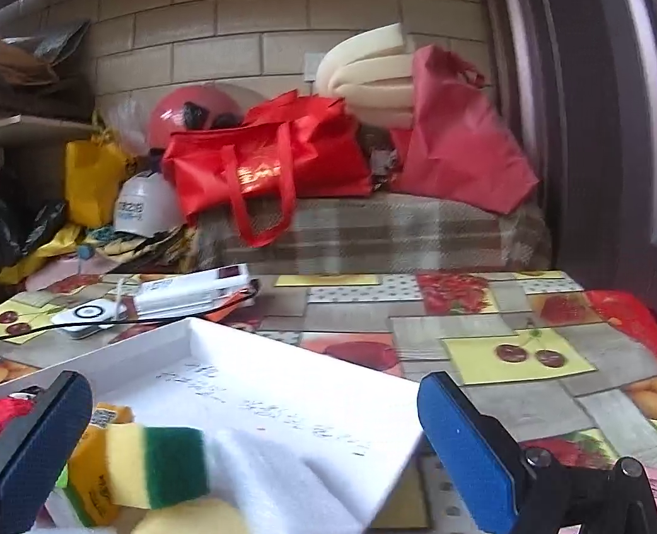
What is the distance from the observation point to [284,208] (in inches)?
26.32

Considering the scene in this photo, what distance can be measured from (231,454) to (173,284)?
1.077ft

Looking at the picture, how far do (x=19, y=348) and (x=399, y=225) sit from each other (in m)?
0.643

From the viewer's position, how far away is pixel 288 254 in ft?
2.461

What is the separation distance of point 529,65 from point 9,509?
1000 millimetres

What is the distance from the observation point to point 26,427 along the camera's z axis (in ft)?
0.209

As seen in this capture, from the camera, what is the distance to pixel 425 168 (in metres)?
0.721

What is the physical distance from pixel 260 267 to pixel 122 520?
24.53 inches

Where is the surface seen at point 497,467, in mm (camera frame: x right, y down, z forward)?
(39, 42, 71)

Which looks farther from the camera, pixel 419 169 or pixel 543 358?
pixel 419 169

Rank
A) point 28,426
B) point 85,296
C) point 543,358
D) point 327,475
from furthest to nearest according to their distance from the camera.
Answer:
point 85,296 > point 543,358 > point 327,475 > point 28,426

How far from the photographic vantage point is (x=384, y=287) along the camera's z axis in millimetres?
561

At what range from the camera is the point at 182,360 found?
0.353m

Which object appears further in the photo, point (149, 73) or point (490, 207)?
point (149, 73)

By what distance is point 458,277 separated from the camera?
576mm

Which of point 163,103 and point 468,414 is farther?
point 163,103

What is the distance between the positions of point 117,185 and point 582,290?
1000mm

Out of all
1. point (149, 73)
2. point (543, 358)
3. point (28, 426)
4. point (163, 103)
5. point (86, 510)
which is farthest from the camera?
point (149, 73)

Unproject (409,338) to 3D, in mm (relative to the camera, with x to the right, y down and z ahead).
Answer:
(92, 80, 427)

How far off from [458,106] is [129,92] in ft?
3.016

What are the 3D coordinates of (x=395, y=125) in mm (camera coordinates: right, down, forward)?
(159, -314, 834)

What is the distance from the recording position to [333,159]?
71.6cm

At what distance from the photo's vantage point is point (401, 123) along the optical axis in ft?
2.709
